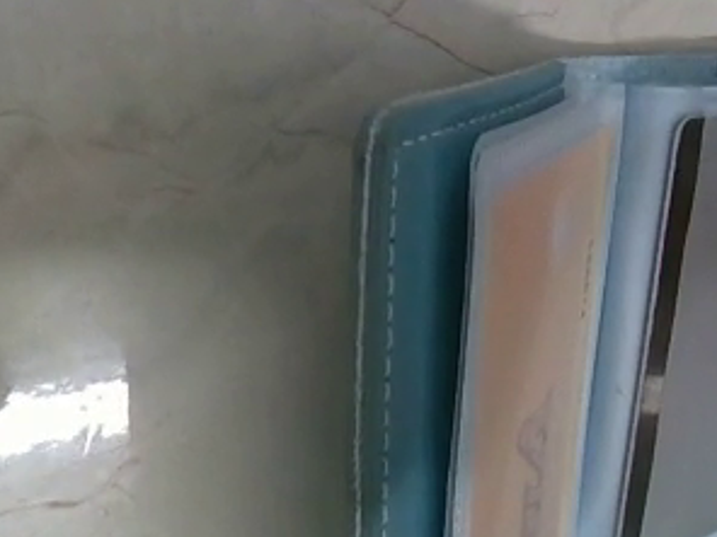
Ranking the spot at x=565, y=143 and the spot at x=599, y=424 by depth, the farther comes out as the spot at x=599, y=424.
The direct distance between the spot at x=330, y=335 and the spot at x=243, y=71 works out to 4.0 centimeters.
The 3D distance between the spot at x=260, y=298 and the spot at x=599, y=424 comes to 6.7 centimeters.
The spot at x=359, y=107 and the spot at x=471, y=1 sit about 2.3 centimeters from each other.
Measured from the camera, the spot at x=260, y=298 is 13.0 centimeters away.
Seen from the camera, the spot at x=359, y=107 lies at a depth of 12.9 centimeters.
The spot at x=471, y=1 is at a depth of 13.3 centimeters.
